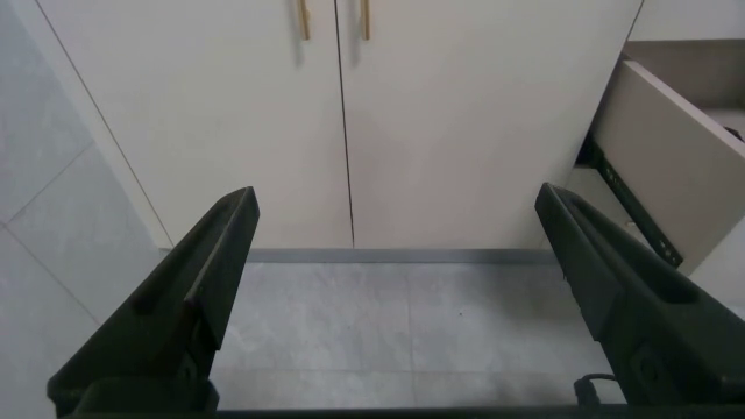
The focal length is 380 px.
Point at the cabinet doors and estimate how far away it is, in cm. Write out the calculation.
Pixel: (348, 104)
Opposite edges: (346, 123), (589, 123)
Size in the image = 589 - 346 = 243 px
Actual size ≈ 40.7 cm
Depth = focal length · actual size / size in the image = 380 · 40.7 / 243 = 63.6 cm
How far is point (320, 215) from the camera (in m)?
0.781
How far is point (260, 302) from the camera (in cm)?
88.0
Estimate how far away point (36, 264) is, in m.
0.557
